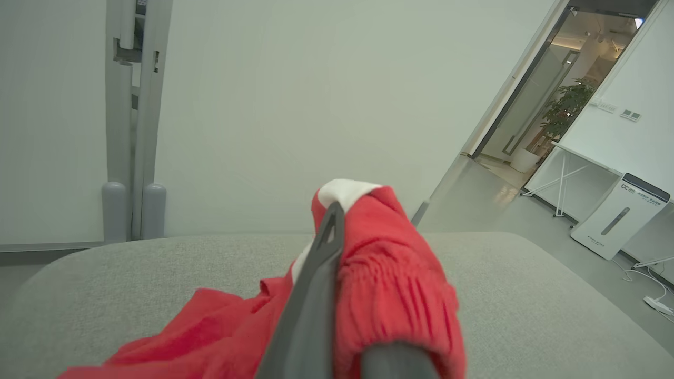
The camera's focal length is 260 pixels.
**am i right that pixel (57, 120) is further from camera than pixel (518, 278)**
no

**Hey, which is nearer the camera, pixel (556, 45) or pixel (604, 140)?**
pixel (604, 140)

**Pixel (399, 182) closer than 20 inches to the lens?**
no

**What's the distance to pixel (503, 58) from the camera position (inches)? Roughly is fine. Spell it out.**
thirty-one inches

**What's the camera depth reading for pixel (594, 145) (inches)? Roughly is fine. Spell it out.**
ninety-nine inches

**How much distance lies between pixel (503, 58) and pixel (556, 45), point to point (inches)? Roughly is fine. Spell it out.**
one hundred forty-nine inches

